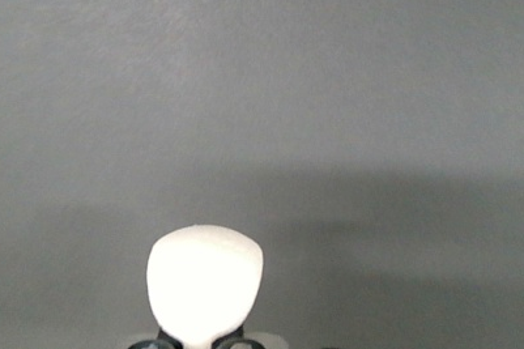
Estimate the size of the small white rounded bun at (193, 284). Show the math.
True size: about 3.3 cm
Endpoints: (148, 284), (259, 284)
Size in pixels = 259 - 148 = 111 px
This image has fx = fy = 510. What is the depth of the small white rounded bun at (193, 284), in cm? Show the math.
Distance from the camera = focal length * true size / size in pixels = 510 * 3.3 / 111 = 15.2 cm
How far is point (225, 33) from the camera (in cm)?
24.7
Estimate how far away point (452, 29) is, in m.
0.241
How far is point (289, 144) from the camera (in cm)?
25.0
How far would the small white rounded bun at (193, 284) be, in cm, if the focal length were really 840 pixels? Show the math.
Distance from the camera = focal length * true size / size in pixels = 840 * 3.3 / 111 = 25.0 cm
